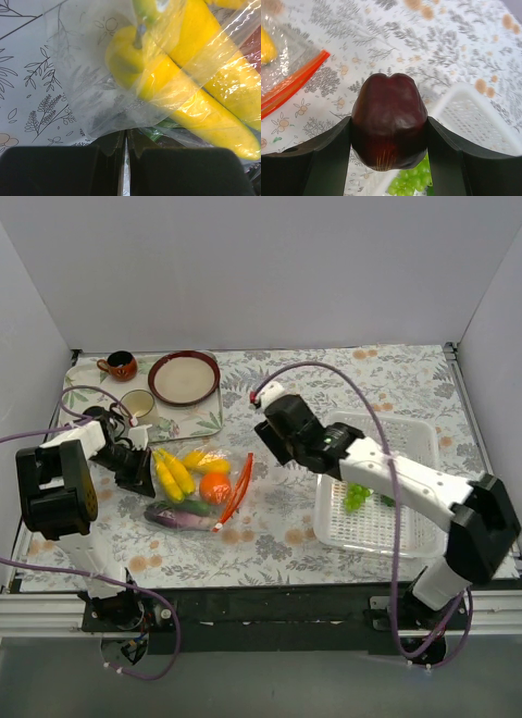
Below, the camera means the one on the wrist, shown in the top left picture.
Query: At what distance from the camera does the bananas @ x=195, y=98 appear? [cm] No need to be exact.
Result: 12 centimetres.
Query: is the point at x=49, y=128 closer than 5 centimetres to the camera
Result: No.
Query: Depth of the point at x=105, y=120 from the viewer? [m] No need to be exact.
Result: It's 0.14 metres away.
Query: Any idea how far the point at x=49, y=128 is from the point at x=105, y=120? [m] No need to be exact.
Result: My estimate is 0.04 metres.
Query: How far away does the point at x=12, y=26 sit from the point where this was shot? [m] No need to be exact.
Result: 0.08 metres or so.
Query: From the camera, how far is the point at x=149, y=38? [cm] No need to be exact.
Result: The camera is 10 centimetres from the point at x=149, y=38.
